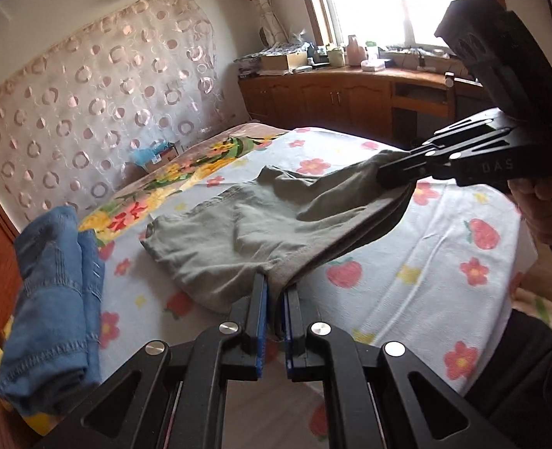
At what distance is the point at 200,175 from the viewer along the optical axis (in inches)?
40.75

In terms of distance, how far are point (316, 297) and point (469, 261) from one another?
0.528ft

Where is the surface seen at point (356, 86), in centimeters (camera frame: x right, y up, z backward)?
(47.3, 81.1, -119.2)

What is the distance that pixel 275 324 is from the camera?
0.10 m

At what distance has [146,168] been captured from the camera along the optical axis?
154.2 centimetres

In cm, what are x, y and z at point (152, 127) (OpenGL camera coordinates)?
(-99.3, 77.7, -163.5)

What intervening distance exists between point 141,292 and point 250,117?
214.6 cm

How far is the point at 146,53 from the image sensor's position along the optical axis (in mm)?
1306

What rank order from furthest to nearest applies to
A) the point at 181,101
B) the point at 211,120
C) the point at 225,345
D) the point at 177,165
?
the point at 211,120, the point at 181,101, the point at 177,165, the point at 225,345

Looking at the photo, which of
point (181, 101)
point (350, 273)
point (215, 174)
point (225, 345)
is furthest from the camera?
point (181, 101)

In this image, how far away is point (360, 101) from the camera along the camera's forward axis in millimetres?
1241

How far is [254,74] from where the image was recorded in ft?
5.76

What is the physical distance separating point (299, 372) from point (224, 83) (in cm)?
222.2

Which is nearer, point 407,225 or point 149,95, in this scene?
point 407,225

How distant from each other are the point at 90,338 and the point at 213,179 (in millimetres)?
318

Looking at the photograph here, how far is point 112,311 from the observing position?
234mm

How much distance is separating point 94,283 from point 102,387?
0.27m

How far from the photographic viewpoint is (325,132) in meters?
0.46

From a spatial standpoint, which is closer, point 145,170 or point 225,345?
point 225,345

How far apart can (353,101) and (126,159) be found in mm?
1708

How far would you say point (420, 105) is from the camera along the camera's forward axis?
0.96m

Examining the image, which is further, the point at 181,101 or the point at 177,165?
the point at 181,101

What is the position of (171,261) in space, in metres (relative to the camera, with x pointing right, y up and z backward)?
(-0.109, -0.039, -0.233)
